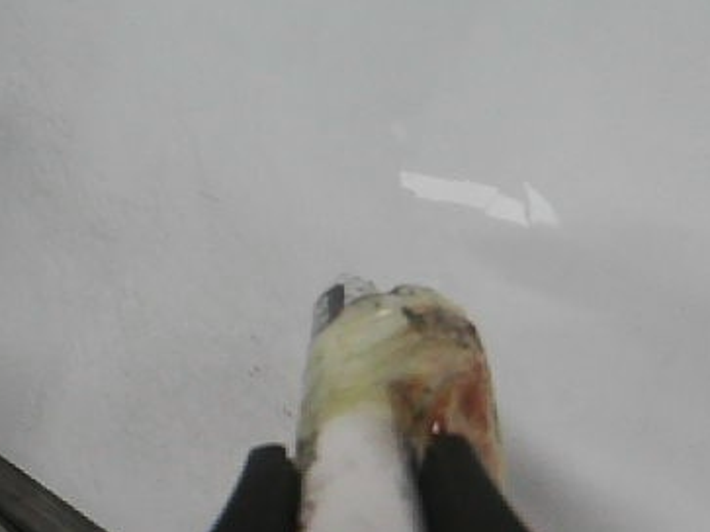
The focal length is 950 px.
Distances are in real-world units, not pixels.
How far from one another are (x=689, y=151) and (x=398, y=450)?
0.485 ft

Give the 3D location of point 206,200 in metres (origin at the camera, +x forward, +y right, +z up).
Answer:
(0.333, -0.052, 0.023)

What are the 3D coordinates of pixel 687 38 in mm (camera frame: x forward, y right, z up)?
(225, 78, 53)

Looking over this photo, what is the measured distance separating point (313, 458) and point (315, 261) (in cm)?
19.8

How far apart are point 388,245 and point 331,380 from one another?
0.16 metres

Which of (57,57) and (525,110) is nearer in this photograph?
(525,110)

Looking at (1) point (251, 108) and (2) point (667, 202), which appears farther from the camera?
(1) point (251, 108)

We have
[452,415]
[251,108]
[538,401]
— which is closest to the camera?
[452,415]

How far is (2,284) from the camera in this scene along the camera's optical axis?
41.5 cm

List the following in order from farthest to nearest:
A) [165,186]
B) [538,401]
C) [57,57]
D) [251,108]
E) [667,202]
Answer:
[57,57] > [165,186] > [251,108] > [538,401] > [667,202]

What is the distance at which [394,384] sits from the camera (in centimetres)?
12.0

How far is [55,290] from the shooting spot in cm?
38.9

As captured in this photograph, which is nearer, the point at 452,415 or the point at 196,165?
the point at 452,415

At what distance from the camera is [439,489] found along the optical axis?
0.10m

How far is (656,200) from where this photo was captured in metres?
0.23

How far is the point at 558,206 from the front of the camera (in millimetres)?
246

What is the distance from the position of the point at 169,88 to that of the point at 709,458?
21.9 centimetres

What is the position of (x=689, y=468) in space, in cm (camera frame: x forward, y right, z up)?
(22.4, 7.8, -4.7)

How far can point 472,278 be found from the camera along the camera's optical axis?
0.866 ft

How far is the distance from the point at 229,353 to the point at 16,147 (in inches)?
5.90

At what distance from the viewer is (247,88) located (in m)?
0.32

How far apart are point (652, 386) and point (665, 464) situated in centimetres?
1.8

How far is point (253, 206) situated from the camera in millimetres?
318
